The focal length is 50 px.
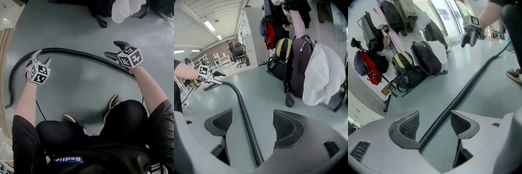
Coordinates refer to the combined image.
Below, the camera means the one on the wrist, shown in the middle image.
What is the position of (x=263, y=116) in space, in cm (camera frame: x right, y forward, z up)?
(1.8, 30.2, -18.6)

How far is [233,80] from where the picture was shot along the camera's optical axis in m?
0.69

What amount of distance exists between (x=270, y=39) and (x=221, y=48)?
19.316 feet

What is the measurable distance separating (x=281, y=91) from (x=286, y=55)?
0.33m

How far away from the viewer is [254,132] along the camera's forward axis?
0.23 meters

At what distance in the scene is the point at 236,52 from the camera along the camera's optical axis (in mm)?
2110

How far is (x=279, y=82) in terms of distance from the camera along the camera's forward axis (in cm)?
54.7

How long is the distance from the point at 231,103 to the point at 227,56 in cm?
362.4

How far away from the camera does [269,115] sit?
30.5cm

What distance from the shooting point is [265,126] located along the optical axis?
10.07 inches

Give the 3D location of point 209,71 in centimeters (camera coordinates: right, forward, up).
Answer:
(-33.9, 23.1, 10.4)

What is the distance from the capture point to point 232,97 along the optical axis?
44.5 centimetres

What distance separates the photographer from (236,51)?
2.10 m

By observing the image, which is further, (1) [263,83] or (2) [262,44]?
(2) [262,44]

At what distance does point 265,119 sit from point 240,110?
18.4cm

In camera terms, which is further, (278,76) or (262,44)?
(262,44)

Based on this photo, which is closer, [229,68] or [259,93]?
[259,93]

